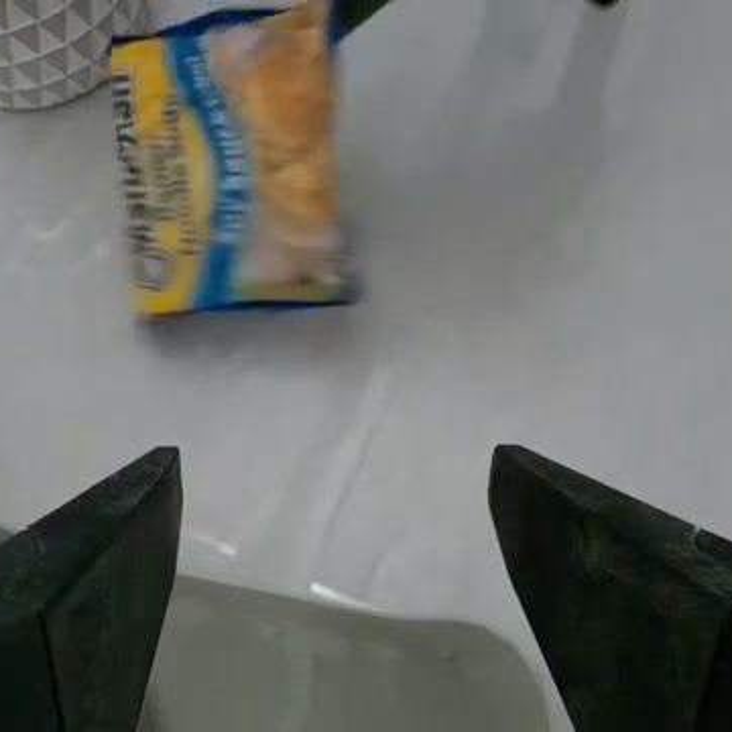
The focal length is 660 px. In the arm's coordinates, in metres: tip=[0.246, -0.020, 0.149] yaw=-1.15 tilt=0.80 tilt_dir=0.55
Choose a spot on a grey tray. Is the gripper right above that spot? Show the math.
Grey tray: pixel (295, 631)
Going straight down, the gripper lands at: (362, 599)
Error right in the image ≈ -0.026 m
Error up in the image ≈ -0.011 m
Image right, in the arm's axes = (cos(yaw), sin(yaw)) = (cos(-1.15), sin(-1.15)) = (0.408, -0.913)
Image up, in the arm's axes = (-sin(yaw), cos(yaw)) = (0.913, 0.408)
Move = error right × image right + error up × image up = -0.026 × (0.408, -0.913) + (-0.011) × (0.913, 0.408) = (-0.021, 0.019) m
Goal = tip + move = (0.246, -0.020) + (-0.021, 0.019) = (0.225, -0.001) m
Length of the move = √((-0.021)² + 0.019²) = 0.028 m
Lined up (within 0.02 m)? 0.028 ≥ 0.02, so no
